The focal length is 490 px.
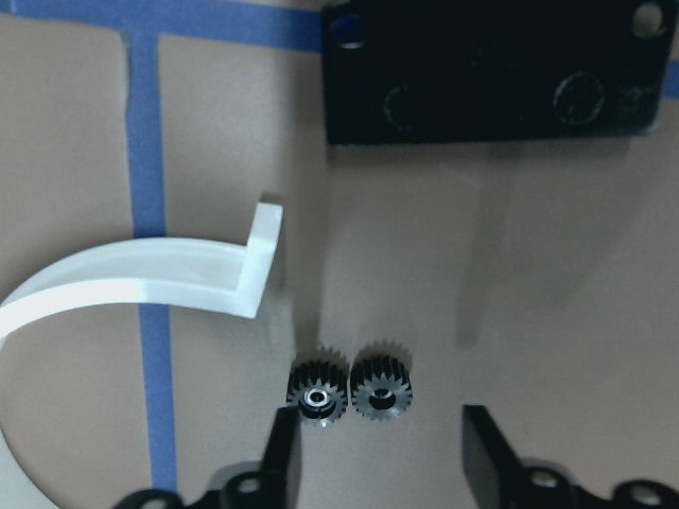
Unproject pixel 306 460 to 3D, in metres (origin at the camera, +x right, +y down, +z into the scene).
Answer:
(-0.015, 0.082, 0.197)

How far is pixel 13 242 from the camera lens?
6.00 inches

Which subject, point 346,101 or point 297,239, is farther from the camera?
point 297,239

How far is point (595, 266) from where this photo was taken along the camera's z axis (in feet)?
0.536

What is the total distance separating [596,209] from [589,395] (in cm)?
7.7

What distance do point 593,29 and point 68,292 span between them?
0.502 ft

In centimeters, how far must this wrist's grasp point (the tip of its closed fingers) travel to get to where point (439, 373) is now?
3.4

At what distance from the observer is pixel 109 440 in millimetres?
189

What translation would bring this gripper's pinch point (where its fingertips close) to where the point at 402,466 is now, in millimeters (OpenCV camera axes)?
(12, 28, 41)

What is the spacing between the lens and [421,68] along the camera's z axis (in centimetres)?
12.4

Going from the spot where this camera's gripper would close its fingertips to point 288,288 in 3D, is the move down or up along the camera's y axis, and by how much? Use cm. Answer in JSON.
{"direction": "up", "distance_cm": 4.7}

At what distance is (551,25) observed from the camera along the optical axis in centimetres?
12.1

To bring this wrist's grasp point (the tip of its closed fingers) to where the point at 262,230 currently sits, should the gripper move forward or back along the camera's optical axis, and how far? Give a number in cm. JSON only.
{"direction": "back", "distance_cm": 2.8}

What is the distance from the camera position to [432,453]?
0.198 m

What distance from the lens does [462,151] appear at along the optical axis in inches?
5.69

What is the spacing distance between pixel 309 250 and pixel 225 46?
6.4 cm

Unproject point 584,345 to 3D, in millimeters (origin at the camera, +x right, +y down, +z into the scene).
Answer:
(87, 32, 177)

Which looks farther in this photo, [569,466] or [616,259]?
[569,466]

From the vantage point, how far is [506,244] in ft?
0.520

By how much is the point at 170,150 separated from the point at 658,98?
0.134 meters

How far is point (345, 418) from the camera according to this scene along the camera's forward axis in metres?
0.189

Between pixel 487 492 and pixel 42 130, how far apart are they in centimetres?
15.6

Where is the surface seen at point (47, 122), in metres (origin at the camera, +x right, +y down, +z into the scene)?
(-0.082, -0.038, 0.137)

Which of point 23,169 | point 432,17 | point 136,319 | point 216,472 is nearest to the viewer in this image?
point 432,17

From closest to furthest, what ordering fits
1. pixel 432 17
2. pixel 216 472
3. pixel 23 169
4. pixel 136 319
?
pixel 432 17 < pixel 23 169 < pixel 136 319 < pixel 216 472

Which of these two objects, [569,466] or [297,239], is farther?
[569,466]

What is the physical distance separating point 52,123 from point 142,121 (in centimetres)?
2.5
